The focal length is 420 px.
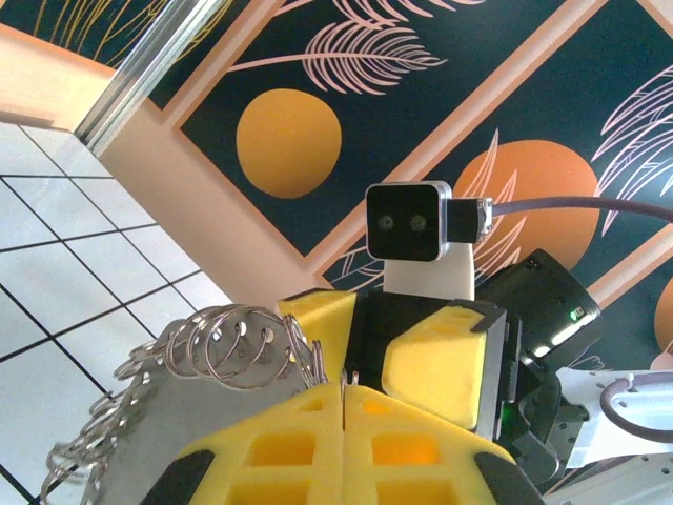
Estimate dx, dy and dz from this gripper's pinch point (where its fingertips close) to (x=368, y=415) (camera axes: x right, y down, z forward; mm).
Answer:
(5, -5, -17)

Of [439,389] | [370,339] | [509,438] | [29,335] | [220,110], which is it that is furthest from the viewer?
[220,110]

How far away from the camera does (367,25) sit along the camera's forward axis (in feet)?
2.093

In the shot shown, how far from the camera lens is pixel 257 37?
665 mm

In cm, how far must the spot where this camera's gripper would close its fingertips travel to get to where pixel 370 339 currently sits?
13.1

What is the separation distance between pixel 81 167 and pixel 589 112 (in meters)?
0.751

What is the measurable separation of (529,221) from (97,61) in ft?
2.319

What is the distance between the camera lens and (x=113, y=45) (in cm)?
61.9

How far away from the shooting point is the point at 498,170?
2.124 ft

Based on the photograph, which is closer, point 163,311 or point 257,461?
point 257,461

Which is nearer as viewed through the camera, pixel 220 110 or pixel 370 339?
pixel 370 339

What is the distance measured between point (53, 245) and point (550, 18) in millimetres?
720

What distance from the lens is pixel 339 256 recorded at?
70.9cm

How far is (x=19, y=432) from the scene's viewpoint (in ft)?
0.961

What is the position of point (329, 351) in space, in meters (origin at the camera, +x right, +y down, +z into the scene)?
(-0.002, 0.044, 0.191)

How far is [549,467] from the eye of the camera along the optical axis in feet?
0.913

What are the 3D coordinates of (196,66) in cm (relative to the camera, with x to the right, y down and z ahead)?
(-23.0, -31.3, 68.7)

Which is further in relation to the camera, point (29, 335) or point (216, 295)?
point (216, 295)

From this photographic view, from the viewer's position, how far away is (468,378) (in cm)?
14.1

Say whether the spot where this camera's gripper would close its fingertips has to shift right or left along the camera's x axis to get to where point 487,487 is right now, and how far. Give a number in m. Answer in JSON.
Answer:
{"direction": "right", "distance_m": 0.019}

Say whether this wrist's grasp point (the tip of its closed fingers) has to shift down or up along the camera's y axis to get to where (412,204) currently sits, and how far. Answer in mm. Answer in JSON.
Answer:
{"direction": "up", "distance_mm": 60}

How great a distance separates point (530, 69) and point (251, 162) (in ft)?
1.498

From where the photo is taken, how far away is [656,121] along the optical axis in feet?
1.975

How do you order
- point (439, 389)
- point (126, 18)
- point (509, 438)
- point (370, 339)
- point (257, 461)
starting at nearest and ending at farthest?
point (257, 461)
point (439, 389)
point (370, 339)
point (509, 438)
point (126, 18)

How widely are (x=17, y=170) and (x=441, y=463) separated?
1.952ft

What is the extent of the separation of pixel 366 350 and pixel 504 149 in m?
0.530

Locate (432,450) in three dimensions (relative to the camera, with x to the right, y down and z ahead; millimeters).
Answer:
(16, 32, 68)
